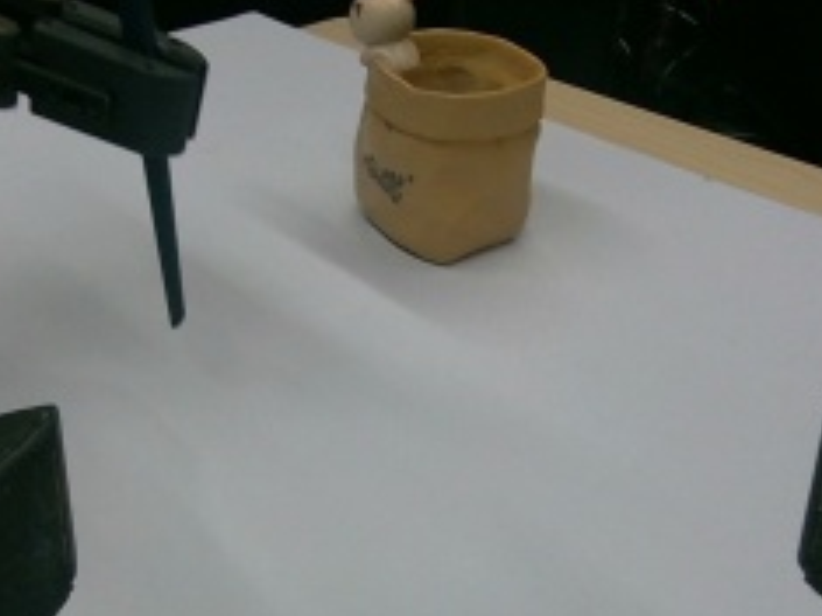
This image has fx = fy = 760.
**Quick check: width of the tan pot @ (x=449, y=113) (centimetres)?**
7.6

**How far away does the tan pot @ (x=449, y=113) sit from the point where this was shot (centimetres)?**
28.7

